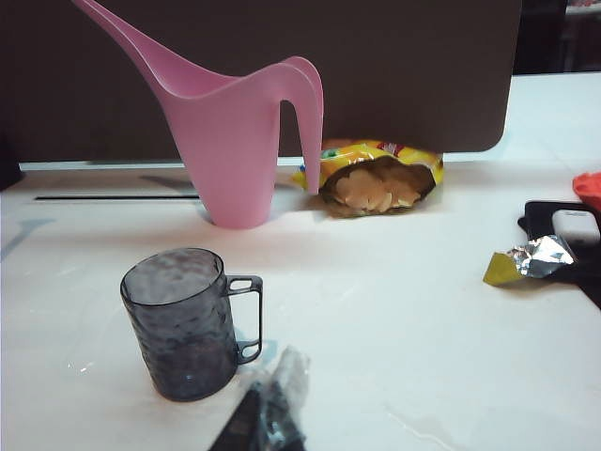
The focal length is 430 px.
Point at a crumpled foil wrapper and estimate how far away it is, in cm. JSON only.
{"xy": [531, 261], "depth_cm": 42.5}
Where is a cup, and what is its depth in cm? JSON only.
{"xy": [183, 322], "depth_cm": 30.6}
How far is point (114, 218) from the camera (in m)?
0.653
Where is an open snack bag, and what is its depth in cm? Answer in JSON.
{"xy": [376, 183], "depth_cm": 61.5}
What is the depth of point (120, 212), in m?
0.669
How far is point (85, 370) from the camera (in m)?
0.379
